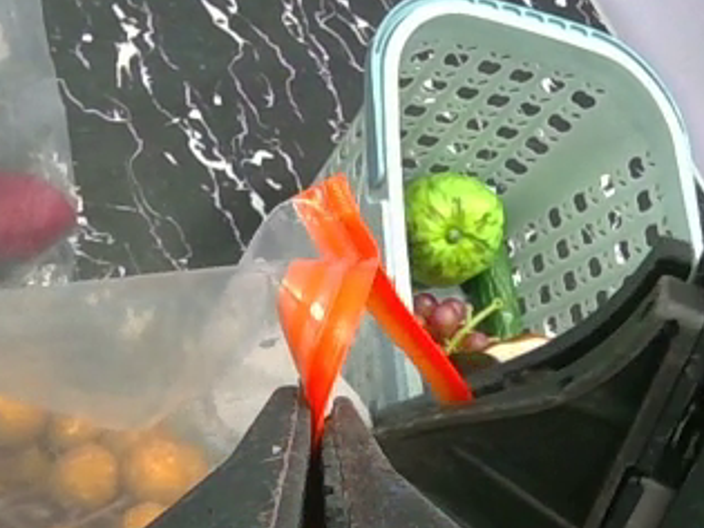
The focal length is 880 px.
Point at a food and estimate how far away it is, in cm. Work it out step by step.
Pixel: (454, 209)
Edges: (454, 173), (454, 285)
Apparent size = 285 - 173 = 112 px
Actual size: about 6.9 cm
Distance = focal length * actual size / apparent size = 880 * 6.9 / 112 = 54.2 cm
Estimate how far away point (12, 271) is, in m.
0.440
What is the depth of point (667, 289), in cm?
23.1
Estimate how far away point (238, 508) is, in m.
0.092
